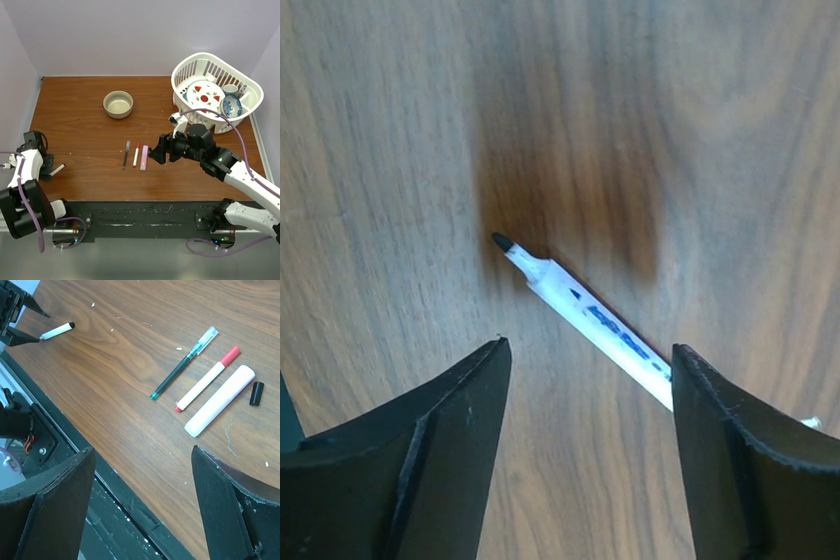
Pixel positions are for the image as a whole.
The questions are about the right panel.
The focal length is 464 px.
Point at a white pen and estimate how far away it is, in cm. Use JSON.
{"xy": [593, 323], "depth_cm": 16.7}
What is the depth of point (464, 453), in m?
0.100
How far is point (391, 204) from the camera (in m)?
0.150
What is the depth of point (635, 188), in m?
0.156
